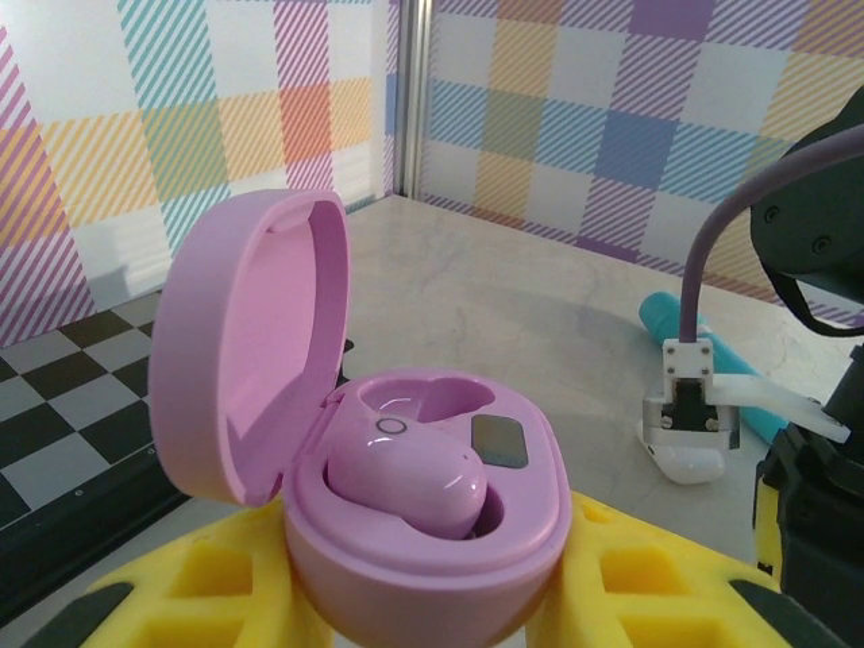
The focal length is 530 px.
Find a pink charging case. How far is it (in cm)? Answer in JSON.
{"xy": [250, 417], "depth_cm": 8.0}
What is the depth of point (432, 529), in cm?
6.2
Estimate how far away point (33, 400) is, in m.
0.332
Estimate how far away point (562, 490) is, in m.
0.072
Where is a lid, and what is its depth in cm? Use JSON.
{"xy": [253, 304], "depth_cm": 8.0}
